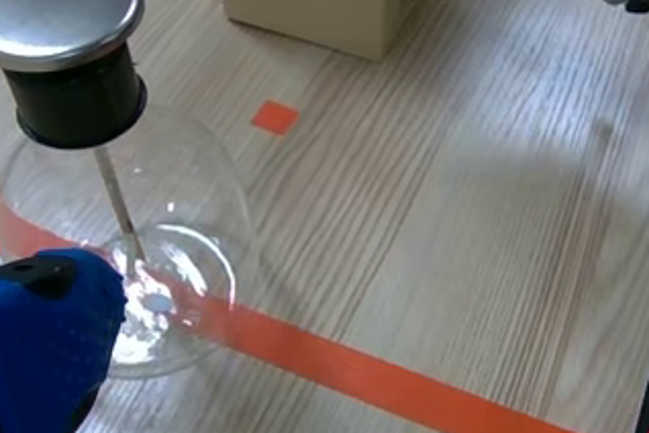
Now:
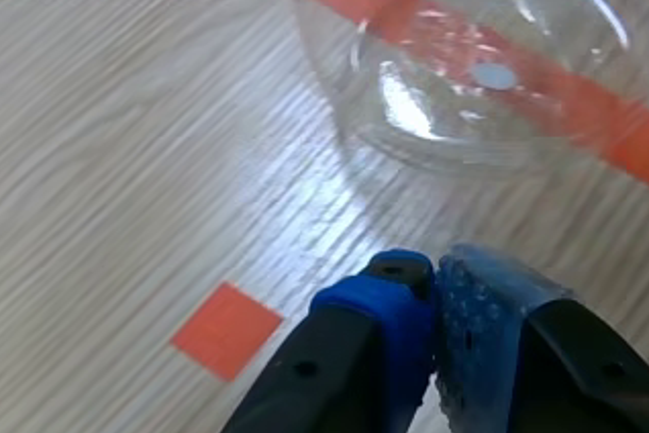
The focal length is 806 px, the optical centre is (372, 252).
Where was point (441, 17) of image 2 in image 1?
[120, 268]
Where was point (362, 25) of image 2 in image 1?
hidden
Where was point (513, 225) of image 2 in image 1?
[179, 398]
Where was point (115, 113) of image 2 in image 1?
out of view
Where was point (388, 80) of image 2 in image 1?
hidden
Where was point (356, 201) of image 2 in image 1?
hidden
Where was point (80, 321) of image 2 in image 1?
out of view
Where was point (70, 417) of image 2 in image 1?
out of view
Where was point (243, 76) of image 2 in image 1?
out of view
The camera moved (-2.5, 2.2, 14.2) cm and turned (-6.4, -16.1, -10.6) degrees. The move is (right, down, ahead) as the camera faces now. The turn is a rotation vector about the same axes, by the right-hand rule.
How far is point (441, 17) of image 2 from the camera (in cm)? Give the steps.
Same point in image 1: (120, 268)
Lens distortion: small
Without the rotation = (120, 268) rotated by (6.4, 16.1, 10.6) degrees = (362, 155)
Shift in y = 155 - 17 = 138 px
Pixels from centre = 155 - 252 = -97 px
Depth = (focal length * move down - pixels from centre * move ahead) / shift = (806 * 2.2 - (-97) * 14.2) / 138 = (1773.2 - (-1377.4)) / 138 = 3150.6 / 138 = 22.8 cm
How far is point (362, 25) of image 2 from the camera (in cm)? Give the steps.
Same point in image 1: hidden, so can't triangulate
Depth by eye ≈ 23.0 cm
